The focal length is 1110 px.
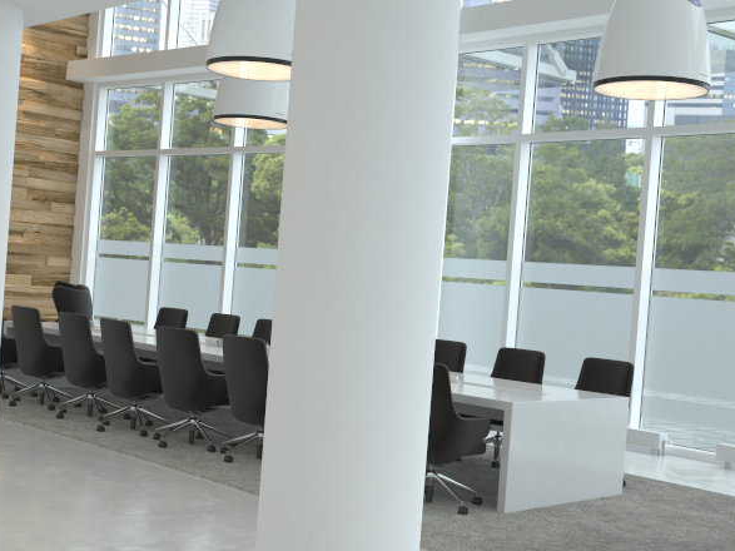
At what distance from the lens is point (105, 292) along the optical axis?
17.4m

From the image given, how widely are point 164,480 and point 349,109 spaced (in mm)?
4104

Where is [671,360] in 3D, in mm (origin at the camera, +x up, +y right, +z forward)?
(-835, 2988, 11195)

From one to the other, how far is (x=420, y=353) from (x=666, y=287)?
753 centimetres

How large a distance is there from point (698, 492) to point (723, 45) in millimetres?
4567

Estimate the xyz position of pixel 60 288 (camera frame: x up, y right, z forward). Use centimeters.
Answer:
(-15, -359, 1279)

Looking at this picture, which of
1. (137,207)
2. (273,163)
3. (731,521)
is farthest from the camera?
(137,207)

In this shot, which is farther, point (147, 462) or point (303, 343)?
point (147, 462)

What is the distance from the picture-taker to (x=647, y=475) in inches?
376

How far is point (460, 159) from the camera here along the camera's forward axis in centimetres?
1318

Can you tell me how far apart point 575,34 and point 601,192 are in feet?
5.60

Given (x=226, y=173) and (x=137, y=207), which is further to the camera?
(x=137, y=207)

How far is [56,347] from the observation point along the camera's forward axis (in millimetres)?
10341

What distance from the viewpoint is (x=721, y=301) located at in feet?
35.6

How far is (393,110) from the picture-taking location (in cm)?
417

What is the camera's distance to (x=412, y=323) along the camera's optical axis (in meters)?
4.24

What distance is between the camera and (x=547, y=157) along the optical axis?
40.5 feet

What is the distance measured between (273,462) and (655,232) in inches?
311

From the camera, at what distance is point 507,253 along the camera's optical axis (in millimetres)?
12441

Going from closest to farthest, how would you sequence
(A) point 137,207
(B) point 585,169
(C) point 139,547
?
(C) point 139,547
(B) point 585,169
(A) point 137,207

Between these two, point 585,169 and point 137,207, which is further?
point 137,207

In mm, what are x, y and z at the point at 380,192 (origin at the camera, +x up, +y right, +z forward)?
(310, 45, 4160)

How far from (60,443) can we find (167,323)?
172 inches
